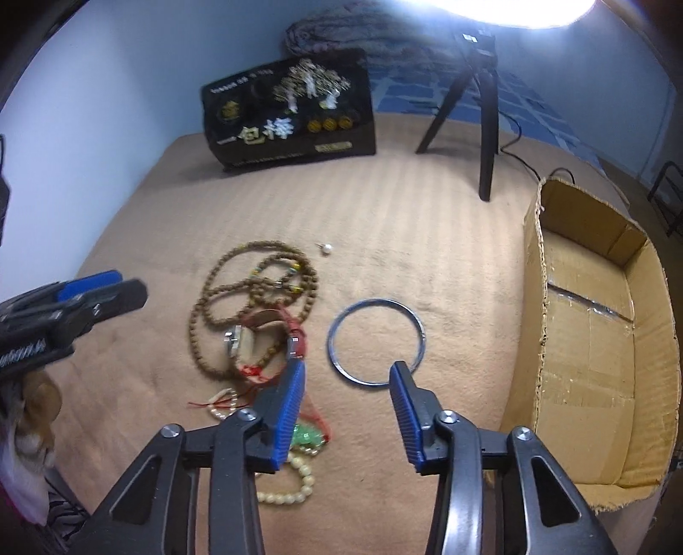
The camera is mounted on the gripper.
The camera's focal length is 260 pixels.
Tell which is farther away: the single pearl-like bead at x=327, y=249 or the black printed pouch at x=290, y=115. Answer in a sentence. Measured from the camera, the farther of the single pearl-like bead at x=327, y=249 and the black printed pouch at x=290, y=115 is the black printed pouch.
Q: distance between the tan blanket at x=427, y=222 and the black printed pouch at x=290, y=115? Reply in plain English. Straight-line distance, the tan blanket at x=427, y=222 to the black printed pouch at x=290, y=115: 223 mm.
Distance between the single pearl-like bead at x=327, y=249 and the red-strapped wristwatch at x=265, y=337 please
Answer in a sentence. The red-strapped wristwatch at x=265, y=337 lies at a distance from the single pearl-like bead at x=327, y=249 of about 96 mm.
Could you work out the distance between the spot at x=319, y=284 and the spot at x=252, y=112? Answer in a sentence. The distance from the spot at x=319, y=284 to the spot at x=252, y=112 is 260 mm.
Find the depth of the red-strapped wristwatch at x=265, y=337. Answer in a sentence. The estimated depth of the red-strapped wristwatch at x=265, y=337 from the camera is 203 mm.
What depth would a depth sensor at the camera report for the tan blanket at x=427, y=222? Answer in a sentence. The tan blanket at x=427, y=222 sits 243 mm from the camera.
